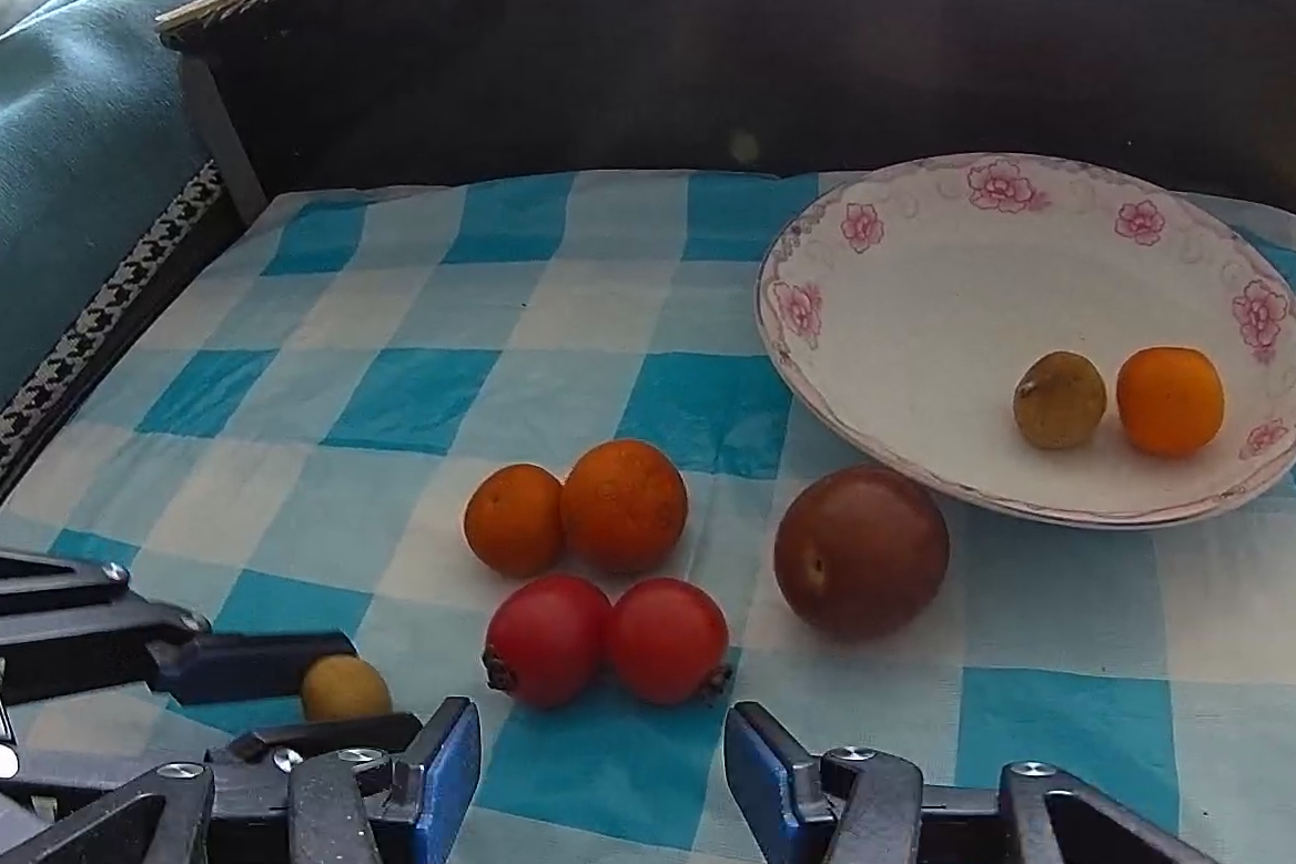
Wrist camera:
Question: How wide must the gripper open to fit around the dark brown round fruit @ (859, 549)?
Answer: 3.9 centimetres

Question: What distance is the white floral plate @ (891, 260) from the camera at?
Answer: 26.7 centimetres

Question: the depth at the dark brown round fruit @ (859, 549)?
Answer: 17.2 centimetres

